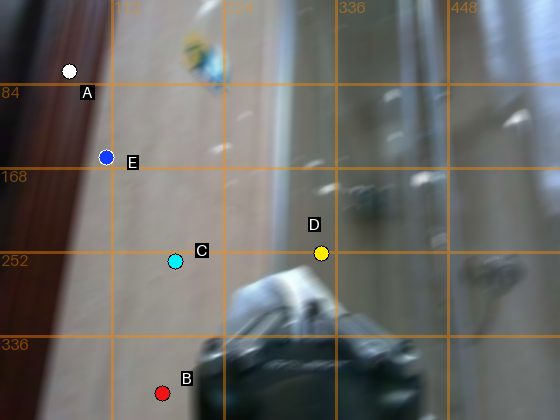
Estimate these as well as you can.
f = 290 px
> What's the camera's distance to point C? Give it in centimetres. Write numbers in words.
Fifty-five centimetres.
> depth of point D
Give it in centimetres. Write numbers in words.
Seventy-five centimetres.
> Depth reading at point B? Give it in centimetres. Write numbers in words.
Fifty centimetres.
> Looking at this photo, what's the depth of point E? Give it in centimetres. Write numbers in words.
Forty-six centimetres.
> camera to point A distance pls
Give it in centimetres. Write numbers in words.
Forty-two centimetres.
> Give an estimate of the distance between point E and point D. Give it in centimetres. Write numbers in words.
Fifty-one centimetres.
